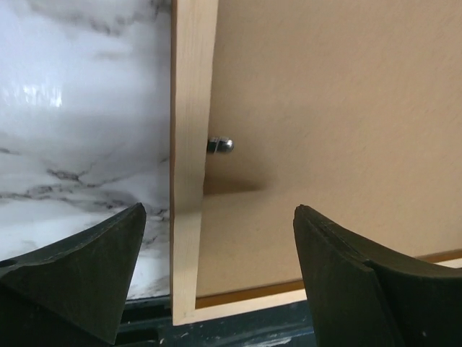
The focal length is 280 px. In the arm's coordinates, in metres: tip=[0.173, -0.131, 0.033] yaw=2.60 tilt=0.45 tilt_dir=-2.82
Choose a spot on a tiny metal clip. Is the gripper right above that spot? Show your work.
Tiny metal clip: pixel (217, 144)
Going straight down, the gripper lands at: (212, 193)
Error right in the image ≈ 0.004 m
Error up in the image ≈ 0.030 m
Image right, in the arm's axes = (cos(yaw), sin(yaw)) = (cos(2.60), sin(2.60)) = (-0.857, 0.516)
Image up, in the arm's axes = (-sin(yaw), cos(yaw)) = (-0.516, -0.857)
Move = error right × image right + error up × image up = 0.004 × (-0.857, 0.516) + 0.030 × (-0.516, -0.857) = (-0.019, -0.024) m
Goal = tip + move = (0.173, -0.131) + (-0.019, -0.024) = (0.154, -0.155) m
Distance to move = √((-0.019)² + (-0.024)²) = 0.031 m
Lined up (within 0.02 m)? 0.031 ≥ 0.02, so no
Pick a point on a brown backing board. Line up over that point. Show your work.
Brown backing board: pixel (337, 100)
Going straight down, the gripper lands at: (212, 193)
Error right in the image ≈ 0.074 m
Error up in the image ≈ 0.048 m
Image right, in the arm's axes = (cos(yaw), sin(yaw)) = (cos(2.60), sin(2.60)) = (-0.857, 0.516)
Image up, in the arm's axes = (-sin(yaw), cos(yaw)) = (-0.516, -0.857)
Move = error right × image right + error up × image up = 0.074 × (-0.857, 0.516) + 0.048 × (-0.516, -0.857) = (-0.088, -0.003) m
Goal = tip + move = (0.173, -0.131) + (-0.088, -0.003) = (0.085, -0.134) m
Distance to move = √((-0.088)² + (-0.003)²) = 0.088 m
Lined up already (within 0.02 m)? 0.088 ≥ 0.02, so no
